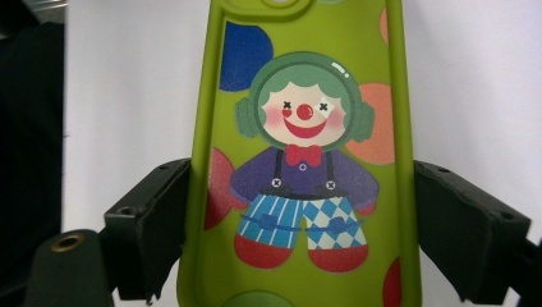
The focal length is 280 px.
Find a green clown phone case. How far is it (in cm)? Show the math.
Pixel: (307, 159)
Edges: (193, 153), (410, 153)
Span in the image = 410 − 193 = 217 px
Actual span ≈ 6.7 cm
Distance = focal length × actual span ÷ span in the image = 280 × 6.7 ÷ 217 = 8.6 cm
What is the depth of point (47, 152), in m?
0.249
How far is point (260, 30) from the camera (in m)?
0.096
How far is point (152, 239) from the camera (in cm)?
6.4
